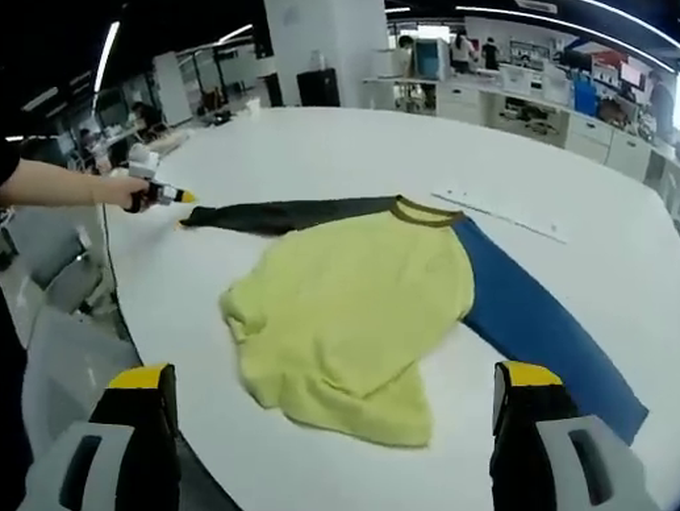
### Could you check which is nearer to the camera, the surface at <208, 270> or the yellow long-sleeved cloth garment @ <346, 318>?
Looks like the yellow long-sleeved cloth garment @ <346, 318>.

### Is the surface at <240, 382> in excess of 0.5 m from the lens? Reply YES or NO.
NO

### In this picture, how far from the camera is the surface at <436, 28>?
About 3.501 m from the camera.

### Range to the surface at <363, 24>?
I'd estimate 2.303 m.

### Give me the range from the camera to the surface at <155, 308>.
That's 0.377 m.

